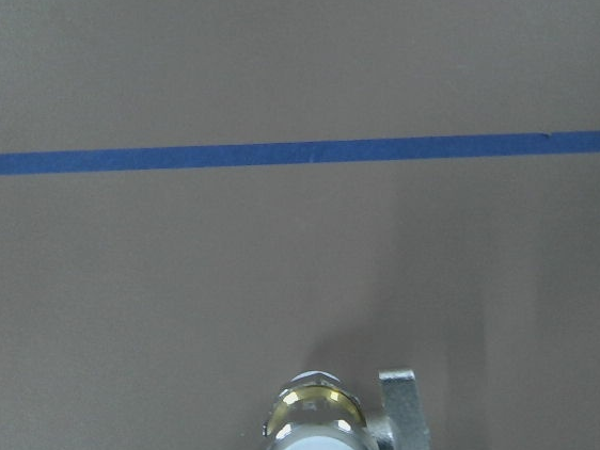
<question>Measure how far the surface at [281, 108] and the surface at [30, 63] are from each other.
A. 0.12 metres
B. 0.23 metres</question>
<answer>A. 0.12 metres</answer>
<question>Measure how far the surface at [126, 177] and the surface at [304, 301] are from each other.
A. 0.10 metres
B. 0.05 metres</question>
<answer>A. 0.10 metres</answer>
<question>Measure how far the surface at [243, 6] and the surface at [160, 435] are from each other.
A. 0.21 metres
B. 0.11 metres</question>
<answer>A. 0.21 metres</answer>
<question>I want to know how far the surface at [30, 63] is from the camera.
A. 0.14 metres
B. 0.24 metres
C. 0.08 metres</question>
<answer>B. 0.24 metres</answer>
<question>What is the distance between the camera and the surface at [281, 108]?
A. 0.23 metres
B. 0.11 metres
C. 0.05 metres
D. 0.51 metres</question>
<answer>A. 0.23 metres</answer>
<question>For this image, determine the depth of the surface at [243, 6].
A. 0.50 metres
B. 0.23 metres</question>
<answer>B. 0.23 metres</answer>
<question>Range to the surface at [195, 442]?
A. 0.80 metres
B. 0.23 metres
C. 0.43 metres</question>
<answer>B. 0.23 metres</answer>
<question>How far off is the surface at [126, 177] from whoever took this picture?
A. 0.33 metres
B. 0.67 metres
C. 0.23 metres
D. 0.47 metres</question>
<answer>C. 0.23 metres</answer>
